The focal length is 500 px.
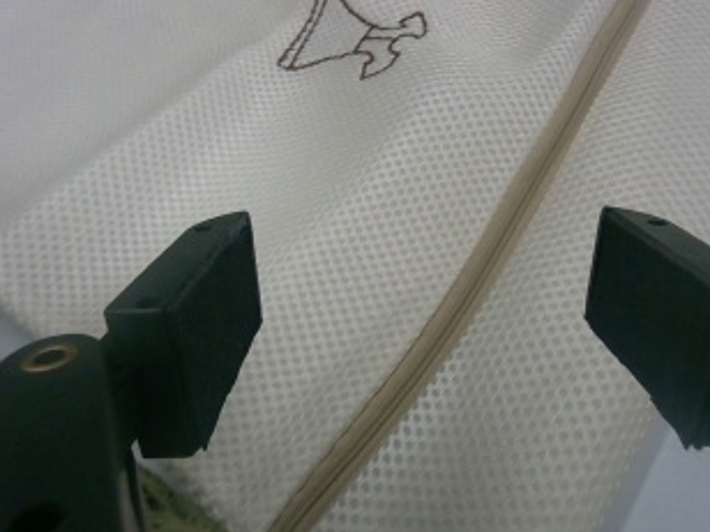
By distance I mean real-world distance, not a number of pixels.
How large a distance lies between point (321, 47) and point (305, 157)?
8.0 centimetres

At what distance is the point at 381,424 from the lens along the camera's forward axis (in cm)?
15.6

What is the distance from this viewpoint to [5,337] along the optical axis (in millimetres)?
197

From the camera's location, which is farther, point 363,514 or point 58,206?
point 58,206

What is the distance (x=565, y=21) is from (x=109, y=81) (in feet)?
0.79

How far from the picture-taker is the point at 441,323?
171 mm

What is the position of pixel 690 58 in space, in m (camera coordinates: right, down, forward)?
(0.159, -0.099, 0.224)

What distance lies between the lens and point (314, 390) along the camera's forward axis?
16.7cm

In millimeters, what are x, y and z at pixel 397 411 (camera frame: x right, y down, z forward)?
(14, 46, 158)

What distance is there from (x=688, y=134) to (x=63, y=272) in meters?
0.26

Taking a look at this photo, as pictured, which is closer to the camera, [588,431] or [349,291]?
[588,431]

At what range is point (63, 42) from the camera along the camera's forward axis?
0.30 m

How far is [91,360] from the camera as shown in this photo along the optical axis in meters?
0.07

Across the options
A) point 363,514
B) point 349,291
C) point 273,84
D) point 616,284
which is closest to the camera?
point 616,284

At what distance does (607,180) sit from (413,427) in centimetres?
12.4

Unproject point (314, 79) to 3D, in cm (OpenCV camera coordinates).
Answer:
(-2.0, -9.3, 25.1)

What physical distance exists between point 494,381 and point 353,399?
0.150 ft

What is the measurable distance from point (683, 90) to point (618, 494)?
179 millimetres

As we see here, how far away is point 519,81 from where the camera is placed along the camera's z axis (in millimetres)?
222

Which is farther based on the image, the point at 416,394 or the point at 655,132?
the point at 655,132

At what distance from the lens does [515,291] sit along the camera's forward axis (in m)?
0.17

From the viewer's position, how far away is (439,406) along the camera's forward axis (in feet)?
0.52

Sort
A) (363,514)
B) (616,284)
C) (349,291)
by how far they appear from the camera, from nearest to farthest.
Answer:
(616,284), (363,514), (349,291)
